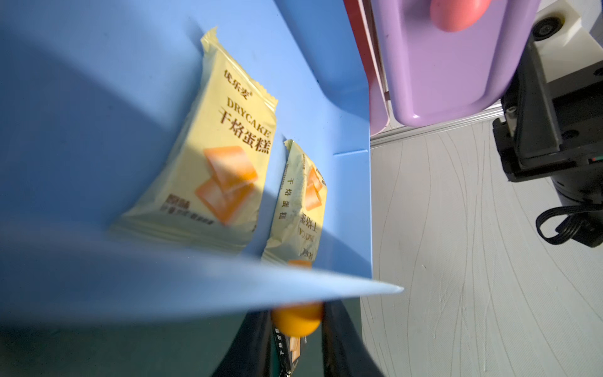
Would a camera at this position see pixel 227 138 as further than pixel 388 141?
No

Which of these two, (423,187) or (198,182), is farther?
(423,187)

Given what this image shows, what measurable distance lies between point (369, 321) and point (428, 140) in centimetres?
54.4

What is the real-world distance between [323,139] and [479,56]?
0.106m

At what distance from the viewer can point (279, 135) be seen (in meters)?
0.132

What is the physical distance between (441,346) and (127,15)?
2.204 feet

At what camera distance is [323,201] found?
15.0 cm

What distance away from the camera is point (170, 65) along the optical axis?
0.251 feet

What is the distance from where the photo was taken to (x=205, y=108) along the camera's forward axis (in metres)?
0.076

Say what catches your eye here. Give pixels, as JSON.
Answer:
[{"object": "little orange knob", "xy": [297, 321]}]

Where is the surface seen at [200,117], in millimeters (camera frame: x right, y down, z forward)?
(-34, -22, 73)

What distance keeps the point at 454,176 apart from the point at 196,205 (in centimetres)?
73.1

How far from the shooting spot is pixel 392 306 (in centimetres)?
54.1

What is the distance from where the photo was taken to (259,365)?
53 mm

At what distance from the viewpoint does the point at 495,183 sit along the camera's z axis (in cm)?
56.1

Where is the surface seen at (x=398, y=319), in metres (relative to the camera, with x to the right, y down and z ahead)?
(0.249, 0.315, 0.524)

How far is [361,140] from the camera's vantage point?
17.6 centimetres
